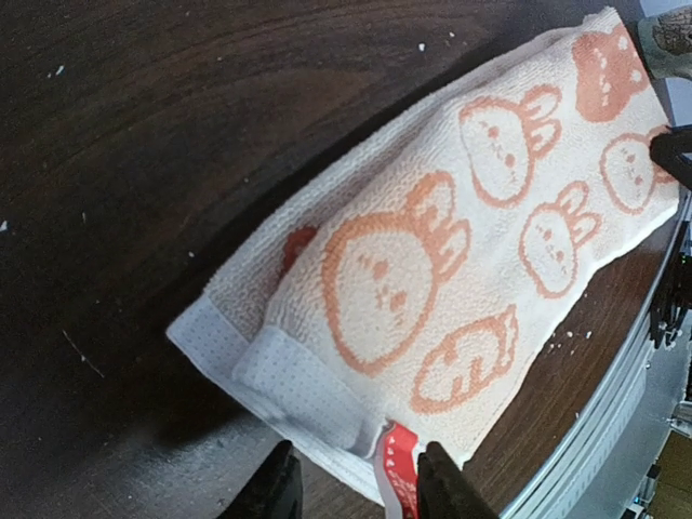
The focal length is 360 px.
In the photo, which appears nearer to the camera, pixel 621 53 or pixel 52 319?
pixel 52 319

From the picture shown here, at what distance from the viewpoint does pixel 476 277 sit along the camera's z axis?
0.445 ft

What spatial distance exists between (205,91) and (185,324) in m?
0.069

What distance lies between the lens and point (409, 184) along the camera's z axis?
4.26 inches

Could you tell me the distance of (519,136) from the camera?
0.137 m

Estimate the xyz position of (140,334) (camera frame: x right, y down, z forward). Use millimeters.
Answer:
(-63, 19, 93)

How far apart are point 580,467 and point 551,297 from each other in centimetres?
22.2

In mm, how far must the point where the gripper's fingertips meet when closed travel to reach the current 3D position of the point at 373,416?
24

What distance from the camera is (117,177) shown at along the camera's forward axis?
85mm

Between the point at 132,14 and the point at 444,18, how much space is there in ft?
0.410

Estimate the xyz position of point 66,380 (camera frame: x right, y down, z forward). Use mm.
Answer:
(-86, 33, 82)

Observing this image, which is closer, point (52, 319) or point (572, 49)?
point (52, 319)

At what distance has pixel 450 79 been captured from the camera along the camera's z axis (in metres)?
0.136

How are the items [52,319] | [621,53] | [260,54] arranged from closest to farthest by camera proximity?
[52,319], [260,54], [621,53]

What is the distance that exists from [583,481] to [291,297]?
360 mm

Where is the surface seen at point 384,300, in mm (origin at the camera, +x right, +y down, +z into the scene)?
(9, 9, 111)

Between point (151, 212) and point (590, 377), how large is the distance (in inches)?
11.84

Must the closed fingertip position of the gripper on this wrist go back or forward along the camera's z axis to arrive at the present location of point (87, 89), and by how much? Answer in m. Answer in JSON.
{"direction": "back", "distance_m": 0.017}

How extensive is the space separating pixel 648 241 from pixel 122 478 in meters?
0.426

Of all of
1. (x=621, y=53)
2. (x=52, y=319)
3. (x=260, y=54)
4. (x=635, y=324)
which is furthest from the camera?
(x=635, y=324)

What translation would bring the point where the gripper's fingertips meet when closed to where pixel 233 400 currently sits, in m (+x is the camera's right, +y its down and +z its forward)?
(-0.041, -0.011, 0.015)

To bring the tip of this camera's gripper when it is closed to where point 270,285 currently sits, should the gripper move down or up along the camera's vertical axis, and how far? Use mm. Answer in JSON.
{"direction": "up", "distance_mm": 49}

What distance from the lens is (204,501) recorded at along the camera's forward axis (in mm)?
106

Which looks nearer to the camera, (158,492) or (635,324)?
(158,492)

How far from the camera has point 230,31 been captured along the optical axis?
93 millimetres

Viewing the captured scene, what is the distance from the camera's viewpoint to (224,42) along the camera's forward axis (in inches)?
3.67

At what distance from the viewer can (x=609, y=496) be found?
0.360 metres
